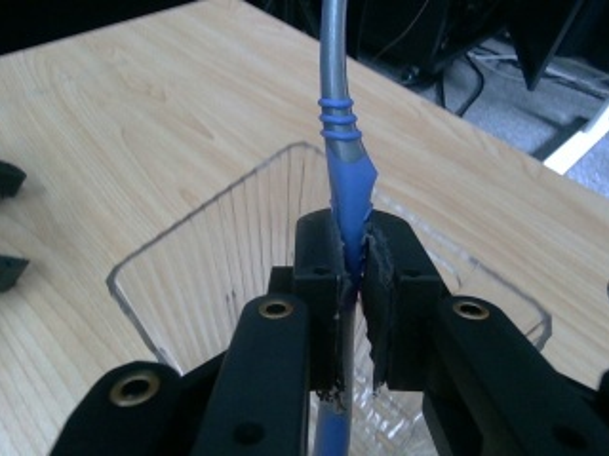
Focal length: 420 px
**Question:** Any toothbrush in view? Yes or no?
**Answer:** yes

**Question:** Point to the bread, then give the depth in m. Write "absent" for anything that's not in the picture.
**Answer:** absent

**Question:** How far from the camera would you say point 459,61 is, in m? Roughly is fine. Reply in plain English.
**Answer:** Point 459,61 is at a depth of 1.71 m.

